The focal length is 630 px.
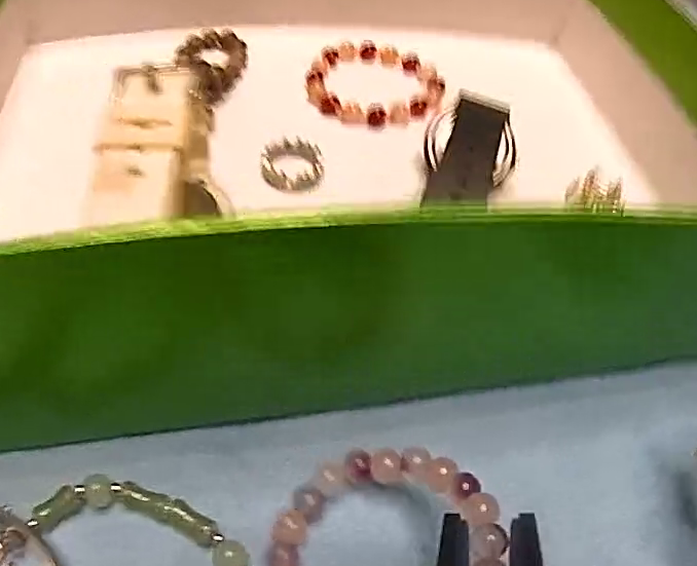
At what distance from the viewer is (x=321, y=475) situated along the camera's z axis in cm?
15.3

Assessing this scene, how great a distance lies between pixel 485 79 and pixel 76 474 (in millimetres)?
235

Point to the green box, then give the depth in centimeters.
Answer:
(321, 327), 13.2 centimeters

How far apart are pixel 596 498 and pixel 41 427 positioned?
0.148 meters

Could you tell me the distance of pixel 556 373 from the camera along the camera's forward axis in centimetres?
17.4

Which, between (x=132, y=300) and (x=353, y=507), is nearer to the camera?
(x=132, y=300)

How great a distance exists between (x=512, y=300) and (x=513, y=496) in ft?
0.181

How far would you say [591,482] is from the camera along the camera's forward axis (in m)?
0.160

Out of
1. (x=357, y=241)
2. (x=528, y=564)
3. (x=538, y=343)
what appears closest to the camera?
(x=528, y=564)

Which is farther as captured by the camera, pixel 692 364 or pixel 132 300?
pixel 692 364

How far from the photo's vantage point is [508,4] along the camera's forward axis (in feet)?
0.957

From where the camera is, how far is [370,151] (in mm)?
234

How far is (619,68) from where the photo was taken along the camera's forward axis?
26.1cm

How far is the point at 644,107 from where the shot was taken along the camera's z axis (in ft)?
0.810

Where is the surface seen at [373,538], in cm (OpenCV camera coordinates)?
(0.5, 6.1, 14.4)

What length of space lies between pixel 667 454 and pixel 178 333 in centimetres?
14.3

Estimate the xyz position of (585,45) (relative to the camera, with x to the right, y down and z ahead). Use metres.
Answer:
(0.112, -0.123, 0.287)

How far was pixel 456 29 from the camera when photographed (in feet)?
0.987
